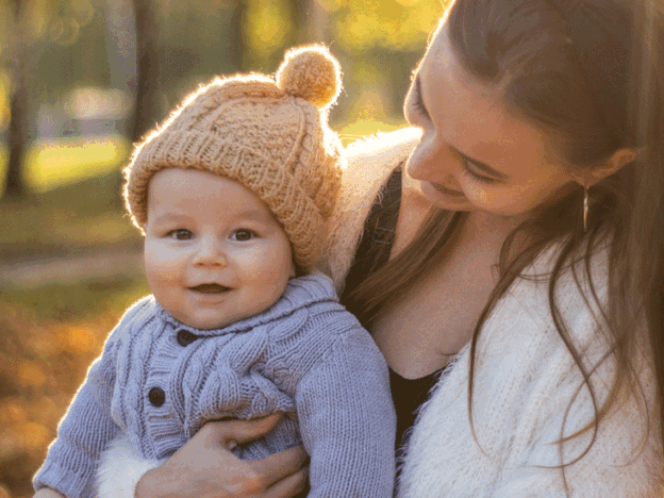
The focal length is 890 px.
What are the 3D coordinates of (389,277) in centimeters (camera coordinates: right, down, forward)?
(15, 7, 222)

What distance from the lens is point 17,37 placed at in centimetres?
1867

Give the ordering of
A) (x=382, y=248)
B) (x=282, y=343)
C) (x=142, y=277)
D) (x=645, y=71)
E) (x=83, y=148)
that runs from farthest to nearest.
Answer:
(x=83, y=148) > (x=142, y=277) > (x=382, y=248) > (x=282, y=343) > (x=645, y=71)

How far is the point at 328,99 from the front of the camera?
7.41 feet

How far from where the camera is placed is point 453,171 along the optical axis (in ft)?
5.95

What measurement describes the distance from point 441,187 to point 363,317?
487mm

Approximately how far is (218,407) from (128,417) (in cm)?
30

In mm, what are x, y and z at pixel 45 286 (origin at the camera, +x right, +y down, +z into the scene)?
(-3857, 509, 11848)

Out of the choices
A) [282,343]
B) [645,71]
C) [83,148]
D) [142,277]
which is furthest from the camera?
[83,148]

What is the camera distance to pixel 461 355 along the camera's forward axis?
1891 millimetres

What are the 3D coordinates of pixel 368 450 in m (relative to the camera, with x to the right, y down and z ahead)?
(0.08, 0.43, 1.88)

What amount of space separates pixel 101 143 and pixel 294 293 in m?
44.6

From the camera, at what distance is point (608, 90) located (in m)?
1.66

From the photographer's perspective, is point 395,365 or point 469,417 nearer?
point 469,417

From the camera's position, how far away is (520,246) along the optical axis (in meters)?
1.97

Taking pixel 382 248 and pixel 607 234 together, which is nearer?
pixel 607 234

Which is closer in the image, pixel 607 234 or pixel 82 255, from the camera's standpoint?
pixel 607 234

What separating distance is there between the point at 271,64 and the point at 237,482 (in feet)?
94.8

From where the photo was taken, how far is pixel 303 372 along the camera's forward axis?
1971 mm

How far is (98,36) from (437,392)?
4554 cm

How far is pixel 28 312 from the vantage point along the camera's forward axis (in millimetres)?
10302

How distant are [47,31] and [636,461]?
40954 mm

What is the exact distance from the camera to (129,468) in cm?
211
